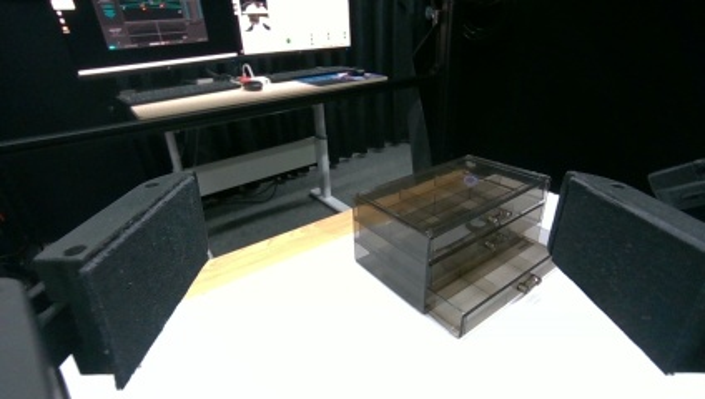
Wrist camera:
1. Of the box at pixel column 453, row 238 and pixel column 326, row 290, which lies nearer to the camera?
The box at pixel column 453, row 238
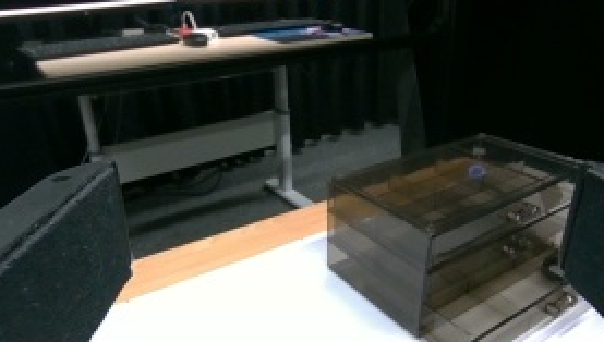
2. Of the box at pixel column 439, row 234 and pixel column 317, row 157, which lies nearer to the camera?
The box at pixel column 439, row 234
